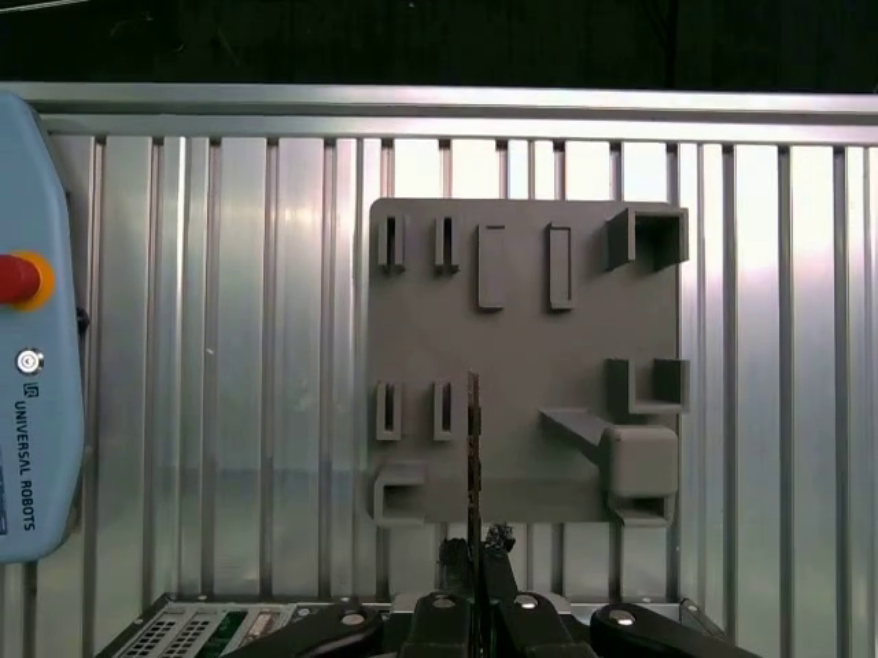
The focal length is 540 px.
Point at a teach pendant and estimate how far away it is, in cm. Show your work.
Location: (29, 328)
Edges: (42, 129), (42, 557)
Size in pixels = 557 − 129 = 428 px
Physical size ≈ 26.7 cm
Depth = focal length × physical size ÷ size in pixels = 540 × 26.7 ÷ 428 = 33.7 cm
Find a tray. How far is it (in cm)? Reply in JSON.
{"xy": [548, 344], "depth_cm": 36.3}
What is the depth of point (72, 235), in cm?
36.3
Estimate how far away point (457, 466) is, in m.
0.362
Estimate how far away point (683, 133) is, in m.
0.374
